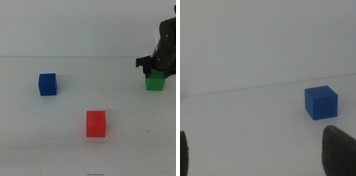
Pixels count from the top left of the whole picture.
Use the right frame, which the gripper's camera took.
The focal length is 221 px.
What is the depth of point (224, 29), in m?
0.564
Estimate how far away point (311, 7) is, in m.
0.554
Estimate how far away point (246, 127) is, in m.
0.450
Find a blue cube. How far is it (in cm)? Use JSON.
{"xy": [321, 103], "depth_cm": 42.5}
